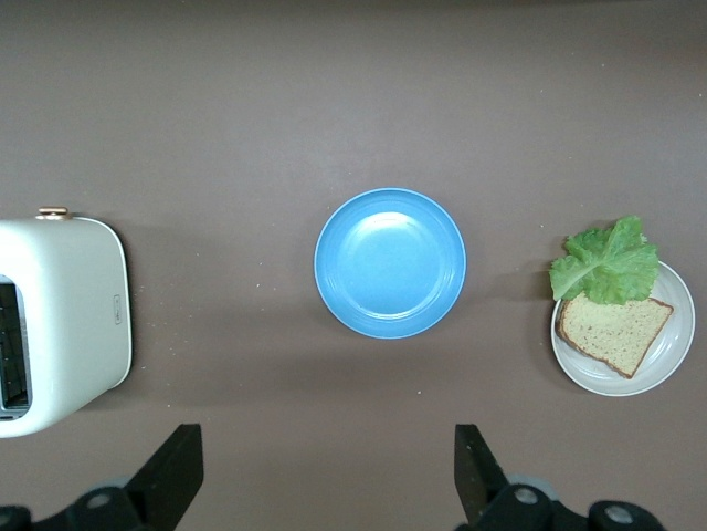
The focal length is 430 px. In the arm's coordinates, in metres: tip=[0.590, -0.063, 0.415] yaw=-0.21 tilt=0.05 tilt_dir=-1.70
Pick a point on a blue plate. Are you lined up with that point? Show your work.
Blue plate: at (389, 254)
Where the gripper would land: (348, 273)
Offset right in the picture ≈ 0.056 m
Offset up in the picture ≈ 0.024 m
Picture right, in the arm's axes = (cos(yaw), sin(yaw)) = (cos(-0.21), sin(-0.21)) = (0.978, -0.208)
Picture up, in the arm's axes = (-sin(yaw), cos(yaw)) = (0.208, 0.978)
Move = offset right × picture right + offset up × picture up = 0.056 × (0.978, -0.208) + 0.024 × (0.208, 0.978) = (0.060, 0.012) m
New position = tip + move = (0.590, -0.063) + (0.060, 0.012) = (0.650, -0.051) m
Distance to move = √(0.060² + 0.012²) = 0.061 m
Lined up (within 0.02 m)? 0.061 ≥ 0.02, so no
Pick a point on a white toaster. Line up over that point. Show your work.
White toaster: at (64, 304)
Where the gripper would land: (348, 273)
Offset right in the picture ≈ -0.292 m
Offset up in the picture ≈ -0.005 m
Picture right, in the arm's axes = (cos(yaw), sin(yaw)) = (cos(-0.21), sin(-0.21)) = (0.978, -0.208)
Picture up, in the arm's axes = (-sin(yaw), cos(yaw)) = (0.208, 0.978)
Move = offset right × picture right + offset up × picture up = -0.292 × (0.978, -0.208) + (-0.005) × (0.208, 0.978) = (-0.287, 0.056) m
New position = tip + move = (0.590, -0.063) + (-0.287, 0.056) = (0.303, -0.007) m
Distance to move = √((-0.287)² + 0.056²) = 0.292 m
Lined up before moving (within 0.02 m)? 0.292 ≥ 0.02, so no
